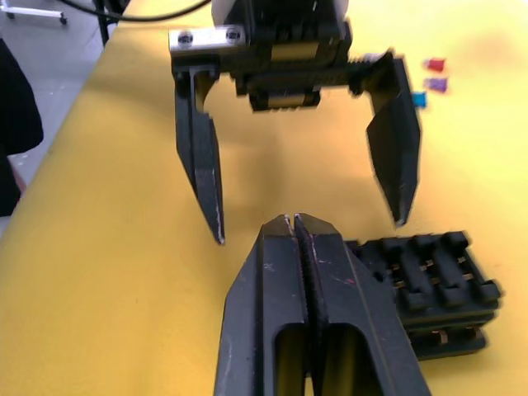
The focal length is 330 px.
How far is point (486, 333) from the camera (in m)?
0.14
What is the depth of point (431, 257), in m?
0.13
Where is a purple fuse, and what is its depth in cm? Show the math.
Pixel: (437, 84)
Edges: (424, 85), (446, 85)
Size in pixels = 446 - 424 = 22 px
Real size ≈ 1.8 cm
Depth = focal length · real size / size in pixels = 330 · 1.8 / 22 = 27.0 cm
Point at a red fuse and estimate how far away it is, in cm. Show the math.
Pixel: (433, 63)
Edges: (423, 63), (444, 65)
Size in pixels = √((444 - 423)² + (65 - 63)²) = 21 px
Real size ≈ 1.8 cm
Depth = focal length · real size / size in pixels = 330 · 1.8 / 21 = 28.3 cm
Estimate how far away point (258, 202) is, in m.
0.18
